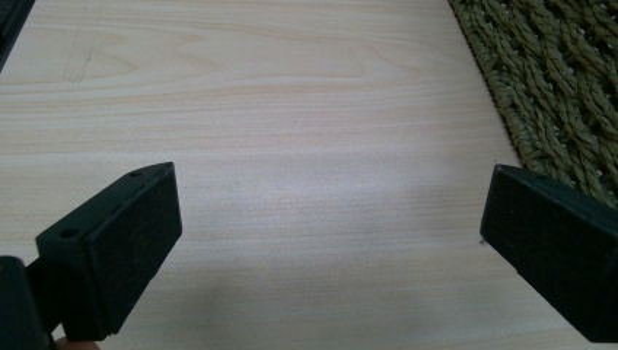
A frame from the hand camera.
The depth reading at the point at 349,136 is 16 centimeters.
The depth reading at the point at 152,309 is 11 centimeters.
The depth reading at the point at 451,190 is 15 centimeters.
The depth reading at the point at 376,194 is 14 centimeters.
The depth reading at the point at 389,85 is 17 centimeters.
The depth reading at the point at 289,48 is 18 centimeters.
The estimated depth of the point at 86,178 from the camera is 13 centimeters.
